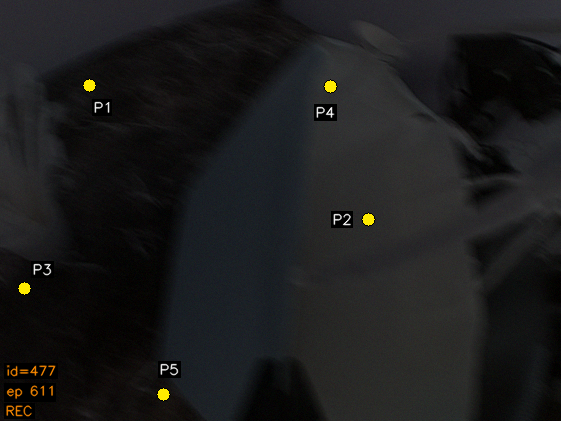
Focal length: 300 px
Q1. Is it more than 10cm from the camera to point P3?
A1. yes

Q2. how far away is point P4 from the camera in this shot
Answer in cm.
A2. 17.7cm

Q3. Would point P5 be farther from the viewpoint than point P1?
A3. no

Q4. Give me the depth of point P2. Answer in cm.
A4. 22.8cm

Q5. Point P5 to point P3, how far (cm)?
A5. 21.8cm

